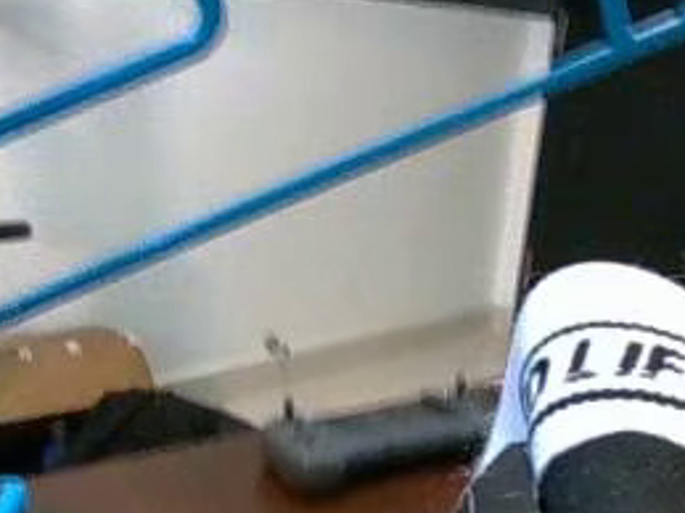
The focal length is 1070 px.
Prompt: Which of the point at x=334, y=445 and the point at x=609, y=276 is at the greater distance from the camera?
Response: The point at x=334, y=445.

Prompt: Which is further into the scene, the point at x=194, y=495 or the point at x=535, y=469?
Response: The point at x=194, y=495.

Prompt: Distance of the point at x=517, y=355 from the lens?
Response: 0.137 m.

Prompt: What's the camera's distance to the point at x=622, y=366?
Response: 0.120 m.

Prompt: What's the depth to the point at x=310, y=472?
Response: 0.777 m.

